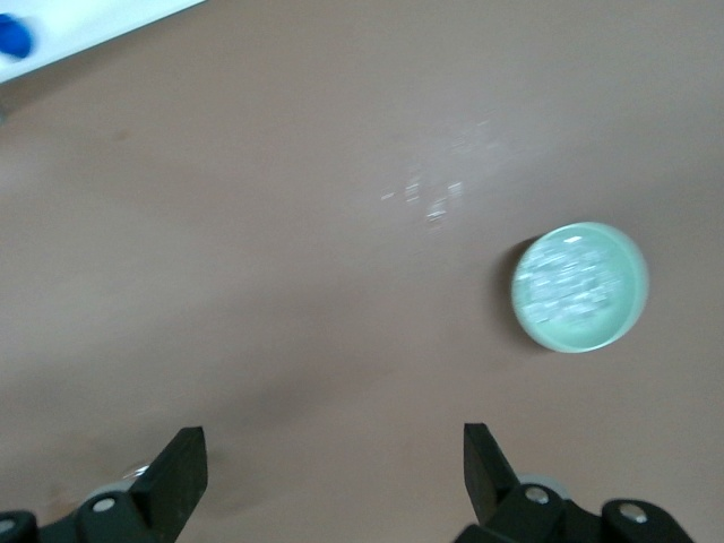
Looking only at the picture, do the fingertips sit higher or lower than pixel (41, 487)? higher
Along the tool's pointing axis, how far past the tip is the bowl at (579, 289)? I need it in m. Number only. 0.321
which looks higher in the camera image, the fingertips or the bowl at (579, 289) the bowl at (579, 289)
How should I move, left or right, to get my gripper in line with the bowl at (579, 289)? right
